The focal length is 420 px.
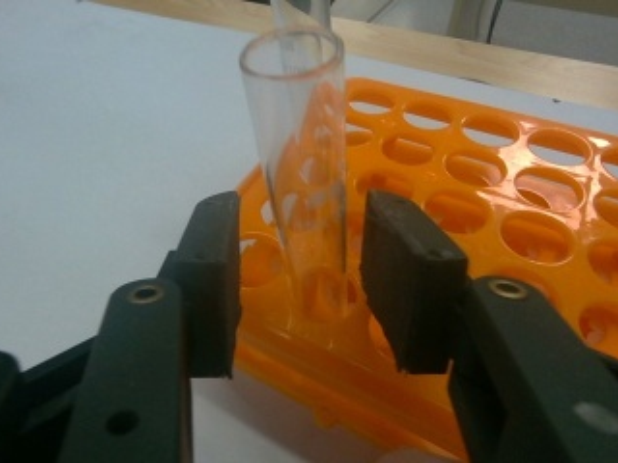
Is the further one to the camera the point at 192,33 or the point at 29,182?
the point at 192,33

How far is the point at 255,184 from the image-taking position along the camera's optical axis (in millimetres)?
139

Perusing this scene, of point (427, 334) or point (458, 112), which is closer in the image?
point (427, 334)

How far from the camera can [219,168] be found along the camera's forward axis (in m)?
0.218

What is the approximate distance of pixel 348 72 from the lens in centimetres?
28.3

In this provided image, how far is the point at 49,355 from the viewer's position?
147 mm

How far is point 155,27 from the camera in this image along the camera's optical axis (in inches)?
13.12

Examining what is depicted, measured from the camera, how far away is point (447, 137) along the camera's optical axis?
0.511ft

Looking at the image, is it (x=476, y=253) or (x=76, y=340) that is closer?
(x=476, y=253)

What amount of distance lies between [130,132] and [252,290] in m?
0.171

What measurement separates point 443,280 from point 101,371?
0.055m

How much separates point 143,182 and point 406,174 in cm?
13.6

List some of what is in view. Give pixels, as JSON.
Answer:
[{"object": "clear tube", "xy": [304, 164]}]

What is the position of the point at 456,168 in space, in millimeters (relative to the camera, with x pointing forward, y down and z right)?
(147, -21, 50)

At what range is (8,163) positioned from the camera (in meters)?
0.219

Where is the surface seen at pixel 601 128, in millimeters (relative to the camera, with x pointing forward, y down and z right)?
(242, -56, 158)

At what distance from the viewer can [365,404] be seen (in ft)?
0.342

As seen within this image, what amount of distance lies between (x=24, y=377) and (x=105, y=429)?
0.084ft
